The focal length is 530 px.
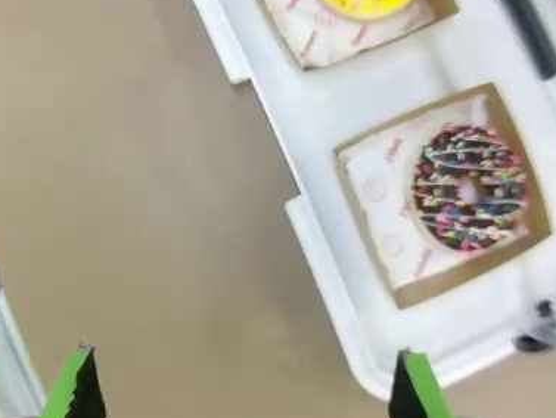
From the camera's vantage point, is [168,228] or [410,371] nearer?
[410,371]

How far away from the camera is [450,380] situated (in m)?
0.39

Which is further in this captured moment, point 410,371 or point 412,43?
point 412,43

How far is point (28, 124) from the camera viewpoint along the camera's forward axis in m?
0.42

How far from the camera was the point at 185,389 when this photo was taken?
41.8 cm

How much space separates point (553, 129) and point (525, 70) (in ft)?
0.18

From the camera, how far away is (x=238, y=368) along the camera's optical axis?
419mm

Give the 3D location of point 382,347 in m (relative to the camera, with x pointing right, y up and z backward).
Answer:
(0.083, -0.108, -0.407)

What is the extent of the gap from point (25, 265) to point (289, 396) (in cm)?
24.7

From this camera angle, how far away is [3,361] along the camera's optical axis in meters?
0.55

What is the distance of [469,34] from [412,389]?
0.38 metres

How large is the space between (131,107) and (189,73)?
0.06 metres

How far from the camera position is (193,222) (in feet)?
1.38

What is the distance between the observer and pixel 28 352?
1.367ft

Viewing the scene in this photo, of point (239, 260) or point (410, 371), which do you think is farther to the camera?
point (239, 260)

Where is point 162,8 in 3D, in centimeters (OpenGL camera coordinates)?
(-9.4, 17.0, -42.4)

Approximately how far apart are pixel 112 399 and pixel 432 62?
0.38 meters

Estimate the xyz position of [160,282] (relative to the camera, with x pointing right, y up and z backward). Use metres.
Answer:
(-0.094, -0.059, -0.420)

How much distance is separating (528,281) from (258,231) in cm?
22.9

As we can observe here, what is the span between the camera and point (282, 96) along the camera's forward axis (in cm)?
41.1

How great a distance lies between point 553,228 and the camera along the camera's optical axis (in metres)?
0.39
